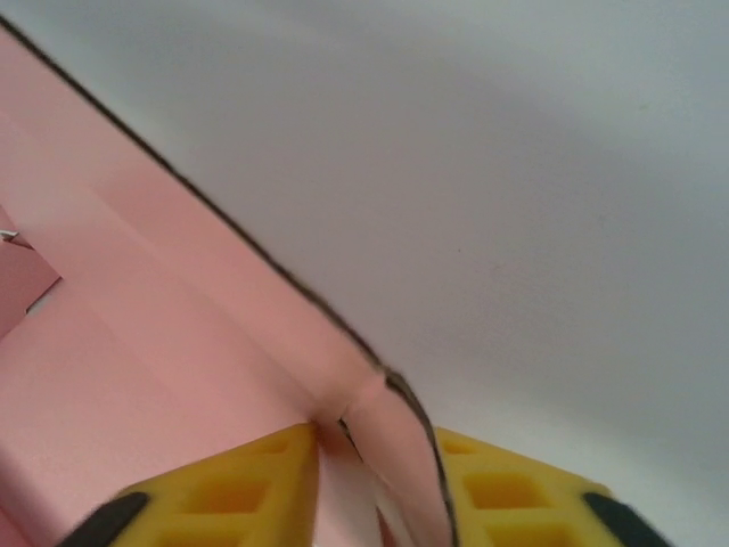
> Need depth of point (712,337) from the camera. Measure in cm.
18.0
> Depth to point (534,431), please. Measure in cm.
18.3
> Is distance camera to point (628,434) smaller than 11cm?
Nope
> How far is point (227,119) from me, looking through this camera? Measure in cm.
24.4
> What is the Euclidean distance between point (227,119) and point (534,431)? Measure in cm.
21.8
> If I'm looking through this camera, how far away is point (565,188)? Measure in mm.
205
